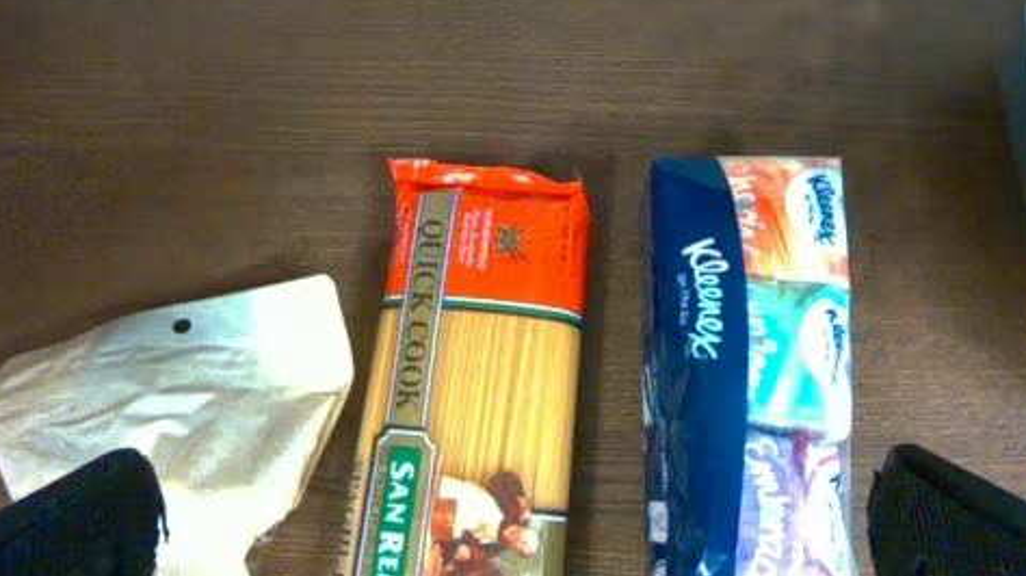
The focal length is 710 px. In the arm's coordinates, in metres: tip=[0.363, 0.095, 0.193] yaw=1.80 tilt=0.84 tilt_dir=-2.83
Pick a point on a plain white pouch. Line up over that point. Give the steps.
Plain white pouch: at (204, 382)
Where the gripper would land: (571, 511)
Offset right in the image: about -0.151 m
Offset up in the image: about 0.048 m
Image right, in the arm's axes = (cos(yaw), sin(yaw)) = (cos(1.80), sin(1.80)) = (-0.227, 0.974)
Image up, in the arm's axes = (-sin(yaw), cos(yaw)) = (-0.974, -0.227)
Move = offset right * image right + offset up * image up = -0.151 * (-0.227, 0.974) + 0.048 * (-0.974, -0.227) = (-0.012, -0.158) m
Target = tip + move = (0.363, 0.095) + (-0.012, -0.158) = (0.351, -0.063) m
Distance to move = sqrt((-0.012)^2 + (-0.158)^2) = 0.158 m
Already lined up (within 0.02 m)? 0.158 >= 0.02, so no
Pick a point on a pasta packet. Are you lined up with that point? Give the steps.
Pasta packet: at (464, 442)
Where the gripper would land: (571, 511)
Offset right in the image: about -0.040 m
Offset up in the image: about 0.024 m
Image right, in the arm's axes = (cos(yaw), sin(yaw)) = (cos(1.80), sin(1.80)) = (-0.227, 0.974)
Image up, in the arm's axes = (-sin(yaw), cos(yaw)) = (-0.974, -0.227)
Move = offset right * image right + offset up * image up = -0.040 * (-0.227, 0.974) + 0.024 * (-0.974, -0.227) = (-0.014, -0.044) m
Target = tip + move = (0.363, 0.095) + (-0.014, -0.044) = (0.349, 0.051) m
Distance to move = sqrt((-0.014)^2 + (-0.044)^2) = 0.046 m
Lined up (within 0.02 m)? 0.046 >= 0.02, so no
